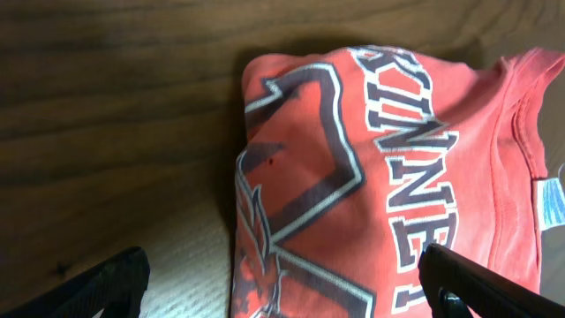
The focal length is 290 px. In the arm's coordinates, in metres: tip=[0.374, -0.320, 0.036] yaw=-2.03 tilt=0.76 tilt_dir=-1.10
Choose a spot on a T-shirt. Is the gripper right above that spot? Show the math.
T-shirt: pixel (391, 163)
Going straight down, the gripper lands at: (252, 249)
Offset right in the image ≈ 0.051 m
Offset up in the image ≈ 0.035 m
Image right, in the arm's axes = (cos(yaw), sin(yaw)) = (cos(-2.03), sin(-2.03)) = (-0.443, -0.896)
Image up, in the arm's axes = (-sin(yaw), cos(yaw)) = (0.896, -0.443)
Move = offset right × image right + offset up × image up = 0.051 × (-0.443, -0.896) + 0.035 × (0.896, -0.443) = (0.009, -0.061) m
Target = tip + move = (0.374, -0.320) + (0.009, -0.061) = (0.383, -0.381) m
Distance to move = √(0.009² + (-0.061)²) = 0.062 m
Lined up (within 0.02 m)? 0.062 ≥ 0.02, so no
